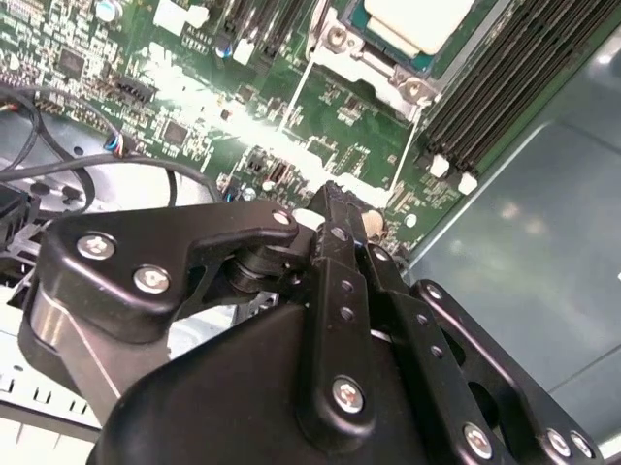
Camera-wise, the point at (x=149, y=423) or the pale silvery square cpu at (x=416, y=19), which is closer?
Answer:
The point at (x=149, y=423) is closer to the camera.
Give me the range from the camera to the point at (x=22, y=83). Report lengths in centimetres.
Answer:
Somewhere near 19.6 cm.
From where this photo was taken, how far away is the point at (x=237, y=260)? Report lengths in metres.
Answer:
Close to 0.108 m.
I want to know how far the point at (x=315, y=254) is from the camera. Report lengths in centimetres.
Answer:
The camera is 10.9 cm from the point at (x=315, y=254).
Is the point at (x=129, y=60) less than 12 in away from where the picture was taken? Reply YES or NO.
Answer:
YES
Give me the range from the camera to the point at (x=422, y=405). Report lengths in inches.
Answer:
The camera is 2.9 in from the point at (x=422, y=405).
